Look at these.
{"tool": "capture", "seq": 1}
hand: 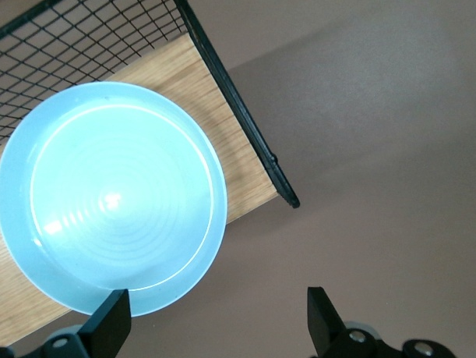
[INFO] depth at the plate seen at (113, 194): 24.9 centimetres
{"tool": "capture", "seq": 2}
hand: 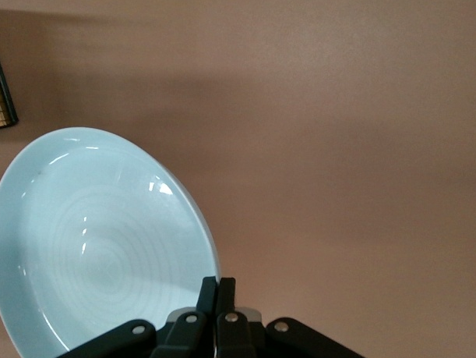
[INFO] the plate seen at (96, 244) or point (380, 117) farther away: point (380, 117)
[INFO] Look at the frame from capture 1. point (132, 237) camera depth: 25.0 centimetres
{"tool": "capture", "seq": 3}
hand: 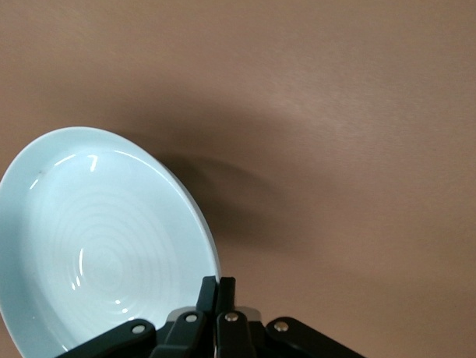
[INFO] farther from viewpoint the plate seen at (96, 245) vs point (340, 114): point (340, 114)
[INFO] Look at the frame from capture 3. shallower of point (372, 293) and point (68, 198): point (68, 198)
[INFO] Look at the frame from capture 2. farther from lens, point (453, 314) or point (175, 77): point (453, 314)
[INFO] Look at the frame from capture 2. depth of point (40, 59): 42.9 centimetres
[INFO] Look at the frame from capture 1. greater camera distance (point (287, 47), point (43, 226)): point (287, 47)
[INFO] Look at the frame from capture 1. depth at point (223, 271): 41.4 centimetres
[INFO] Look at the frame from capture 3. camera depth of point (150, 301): 17.8 centimetres
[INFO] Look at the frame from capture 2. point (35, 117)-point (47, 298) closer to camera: point (47, 298)
